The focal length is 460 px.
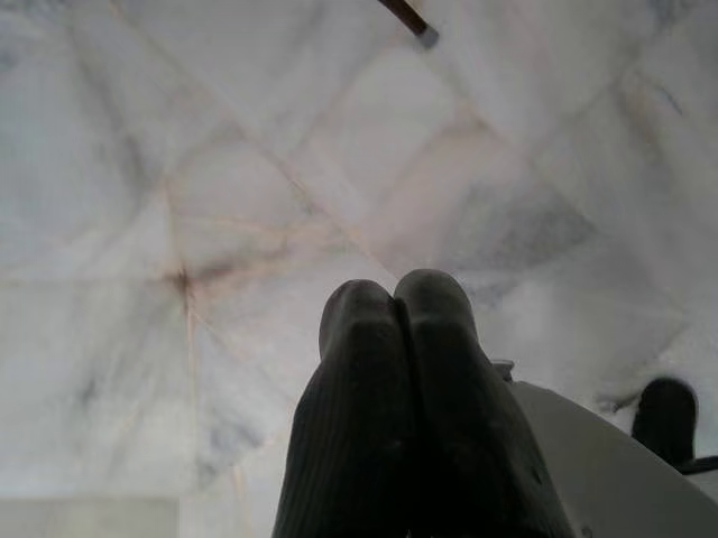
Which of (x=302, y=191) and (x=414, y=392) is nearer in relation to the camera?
(x=414, y=392)

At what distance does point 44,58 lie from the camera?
750mm

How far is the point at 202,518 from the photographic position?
663 millimetres

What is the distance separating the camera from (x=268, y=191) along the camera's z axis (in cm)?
67.0

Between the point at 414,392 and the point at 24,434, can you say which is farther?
the point at 24,434

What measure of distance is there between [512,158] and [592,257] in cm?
18.1

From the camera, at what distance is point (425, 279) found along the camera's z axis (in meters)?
0.09

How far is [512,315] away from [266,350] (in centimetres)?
35.7

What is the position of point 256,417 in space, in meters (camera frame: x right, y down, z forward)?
(-0.153, 0.214, 0.660)

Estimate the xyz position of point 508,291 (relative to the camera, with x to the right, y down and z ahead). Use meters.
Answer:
(0.210, 0.030, 0.647)

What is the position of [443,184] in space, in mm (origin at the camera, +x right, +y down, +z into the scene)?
(119, -125, 658)

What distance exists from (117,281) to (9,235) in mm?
200

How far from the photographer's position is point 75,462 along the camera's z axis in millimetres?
678

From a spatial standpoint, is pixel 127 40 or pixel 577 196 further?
pixel 127 40

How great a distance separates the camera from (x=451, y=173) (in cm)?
65.8

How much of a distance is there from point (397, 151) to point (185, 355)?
43.3 cm

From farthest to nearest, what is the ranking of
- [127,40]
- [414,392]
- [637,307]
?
[127,40], [637,307], [414,392]

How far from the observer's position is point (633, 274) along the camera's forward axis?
25.02 inches

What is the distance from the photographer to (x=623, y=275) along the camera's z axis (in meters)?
0.64

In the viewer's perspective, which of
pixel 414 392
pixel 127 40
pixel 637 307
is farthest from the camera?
pixel 127 40

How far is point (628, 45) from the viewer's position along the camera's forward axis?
654mm

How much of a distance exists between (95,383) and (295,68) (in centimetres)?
56.0

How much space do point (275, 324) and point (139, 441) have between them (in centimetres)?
26.9
